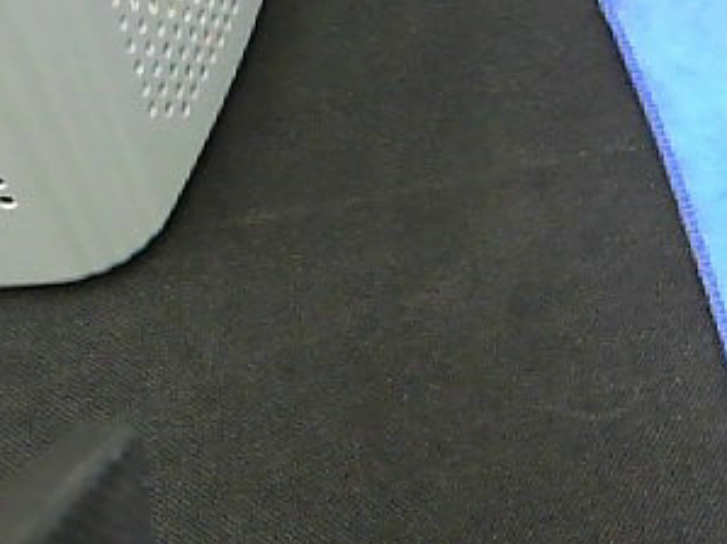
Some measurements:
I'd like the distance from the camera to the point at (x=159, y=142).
Approximately 45.1 cm
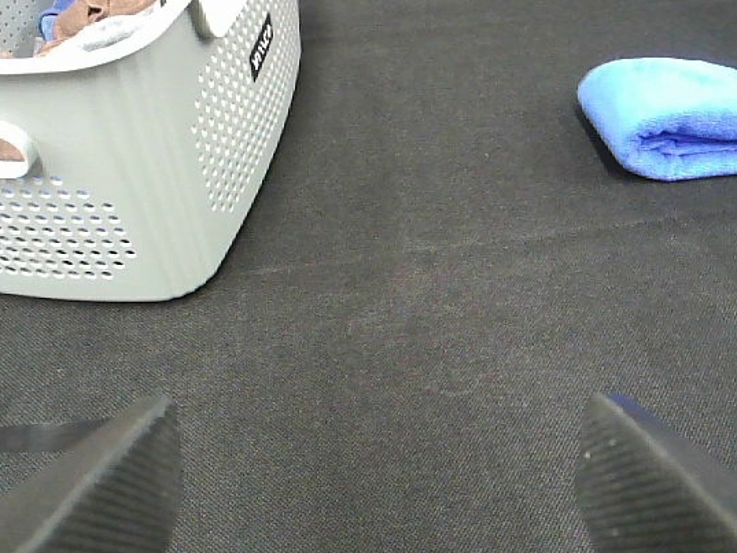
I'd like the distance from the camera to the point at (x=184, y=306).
Approximately 45.2 cm
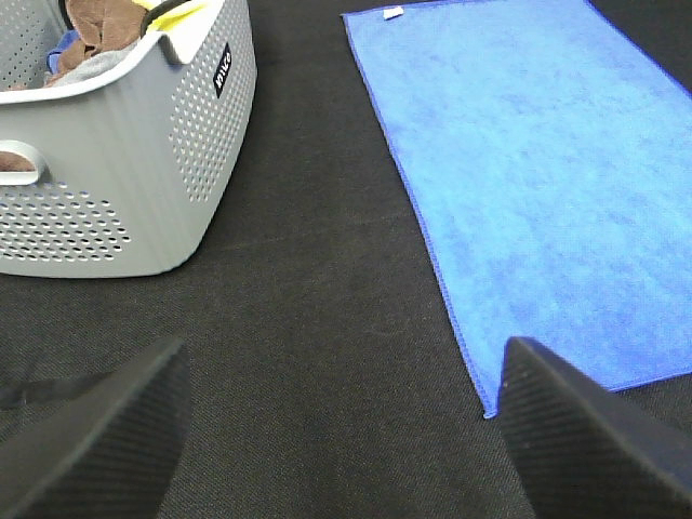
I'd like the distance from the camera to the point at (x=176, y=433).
Approximately 11.1 cm
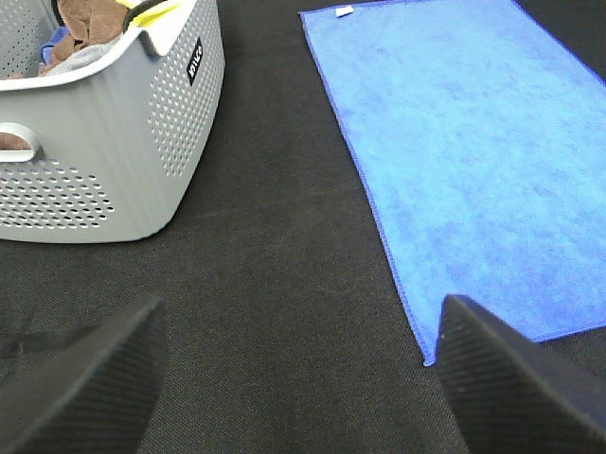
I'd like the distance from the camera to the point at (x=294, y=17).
Approximately 71.8 cm
